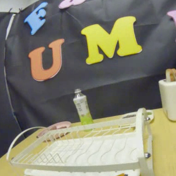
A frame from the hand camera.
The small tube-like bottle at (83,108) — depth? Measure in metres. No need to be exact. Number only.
0.69
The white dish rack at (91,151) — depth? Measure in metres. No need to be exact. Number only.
0.42
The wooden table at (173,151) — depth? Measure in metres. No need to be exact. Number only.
0.28
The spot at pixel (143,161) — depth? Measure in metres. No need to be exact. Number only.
0.19
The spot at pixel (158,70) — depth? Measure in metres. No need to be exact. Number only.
0.77
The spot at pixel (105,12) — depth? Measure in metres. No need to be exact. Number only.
0.88
